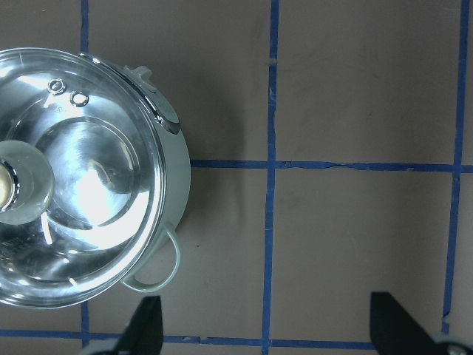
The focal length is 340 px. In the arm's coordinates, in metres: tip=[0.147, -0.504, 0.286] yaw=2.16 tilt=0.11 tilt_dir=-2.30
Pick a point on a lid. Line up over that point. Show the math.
Lid: at (66, 105)
Spot straight below the gripper: (254, 221)
Offset right in the picture ≈ -0.193 m
Offset up in the picture ≈ 0.135 m
Picture right, in the arm's axes = (cos(yaw), sin(yaw)) = (cos(2.16), sin(2.16)) = (-0.556, 0.831)
Picture up, in the arm's axes = (-sin(yaw), cos(yaw)) = (-0.831, -0.556)
Move = offset right × picture right + offset up × picture up = -0.193 × (-0.556, 0.831) + 0.135 × (-0.831, -0.556) = (-0.005, -0.235) m
Goal = tip + move = (0.147, -0.504) + (-0.005, -0.235) = (0.142, -0.739) m
Length of the move = √((-0.005)² + (-0.235)²) = 0.235 m
Lined up before moving (within 0.02 m)? 0.235 ≥ 0.02, so no
